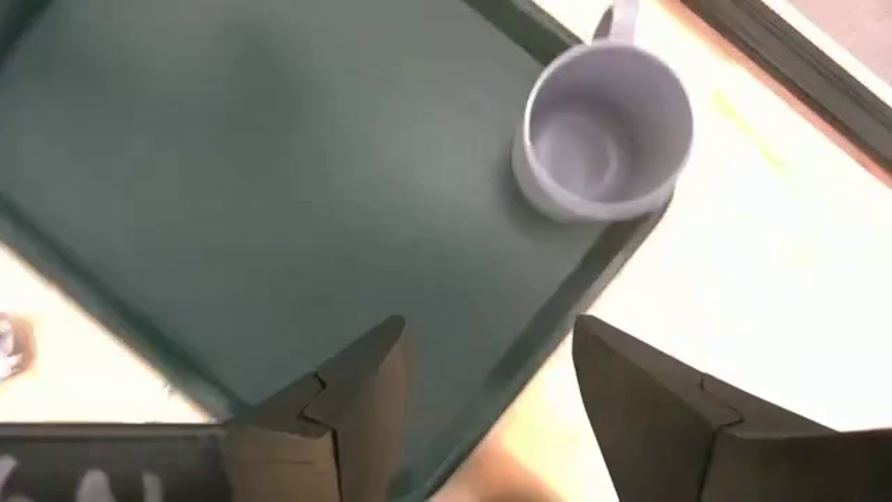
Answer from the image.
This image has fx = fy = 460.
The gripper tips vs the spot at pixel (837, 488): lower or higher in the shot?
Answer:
Higher.
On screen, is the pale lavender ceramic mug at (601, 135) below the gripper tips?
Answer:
No.
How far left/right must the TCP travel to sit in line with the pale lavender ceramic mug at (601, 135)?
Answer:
Right: 9.5 cm.
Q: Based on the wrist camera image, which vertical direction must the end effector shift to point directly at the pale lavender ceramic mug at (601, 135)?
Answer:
Up.
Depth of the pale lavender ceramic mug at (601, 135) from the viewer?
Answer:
31.3 cm.
